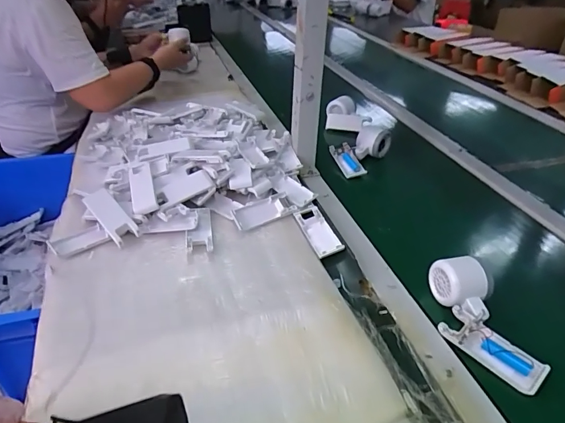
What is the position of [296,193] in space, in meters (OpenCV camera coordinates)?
(0.023, -0.031, 0.679)

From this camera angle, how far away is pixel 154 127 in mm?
864

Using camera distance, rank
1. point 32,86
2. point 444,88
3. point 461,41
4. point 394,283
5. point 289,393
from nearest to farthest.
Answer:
point 289,393 → point 394,283 → point 32,86 → point 461,41 → point 444,88

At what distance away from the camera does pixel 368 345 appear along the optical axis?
0.449 meters

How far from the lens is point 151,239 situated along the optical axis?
0.602m

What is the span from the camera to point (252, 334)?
459mm

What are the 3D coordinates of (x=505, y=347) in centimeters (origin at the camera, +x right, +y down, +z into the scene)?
(24.1, 14.7, 45.4)

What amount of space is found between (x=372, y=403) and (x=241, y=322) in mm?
165

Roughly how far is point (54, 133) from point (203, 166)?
53.8cm

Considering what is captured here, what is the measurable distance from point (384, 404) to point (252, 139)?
1.645 feet

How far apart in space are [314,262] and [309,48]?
342mm

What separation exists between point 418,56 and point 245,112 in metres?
0.971

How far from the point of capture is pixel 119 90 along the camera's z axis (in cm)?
98.5

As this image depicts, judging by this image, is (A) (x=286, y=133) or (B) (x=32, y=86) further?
(B) (x=32, y=86)

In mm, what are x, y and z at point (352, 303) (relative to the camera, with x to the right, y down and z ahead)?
(86, 114, 511)

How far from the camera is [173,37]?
1.114m

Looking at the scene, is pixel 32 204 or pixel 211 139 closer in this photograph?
pixel 211 139

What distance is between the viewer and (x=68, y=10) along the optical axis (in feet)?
2.919

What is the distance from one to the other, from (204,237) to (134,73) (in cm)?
58.6

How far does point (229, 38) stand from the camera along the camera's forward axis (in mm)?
2248

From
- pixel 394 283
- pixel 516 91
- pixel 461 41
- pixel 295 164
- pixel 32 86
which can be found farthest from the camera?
pixel 461 41

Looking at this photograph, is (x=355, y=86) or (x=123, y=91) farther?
(x=355, y=86)

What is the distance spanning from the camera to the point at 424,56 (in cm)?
157.5
